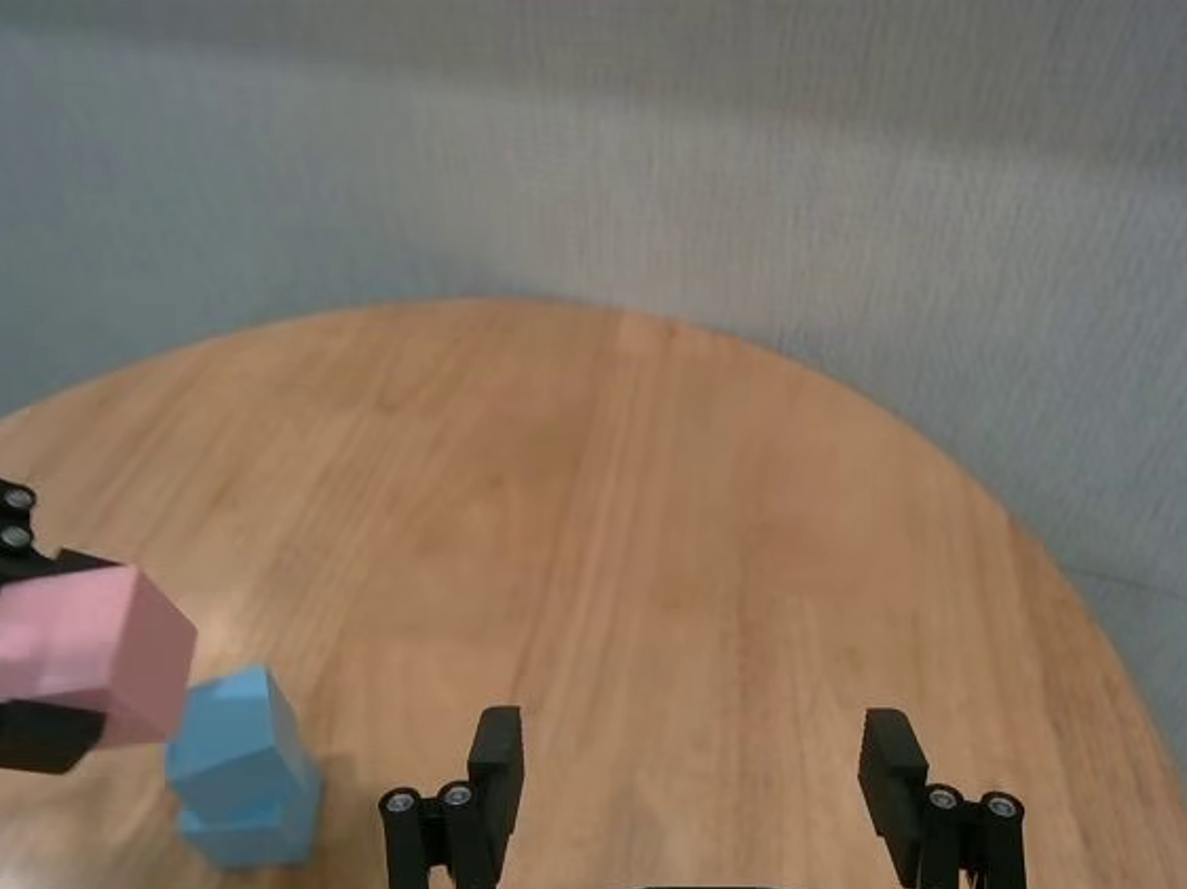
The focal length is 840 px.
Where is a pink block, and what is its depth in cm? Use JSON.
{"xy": [96, 638], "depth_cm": 17.8}
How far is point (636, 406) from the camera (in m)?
0.43
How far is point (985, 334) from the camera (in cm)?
41.3
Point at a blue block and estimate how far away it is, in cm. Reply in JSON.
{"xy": [237, 761], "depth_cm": 23.5}
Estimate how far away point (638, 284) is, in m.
0.47
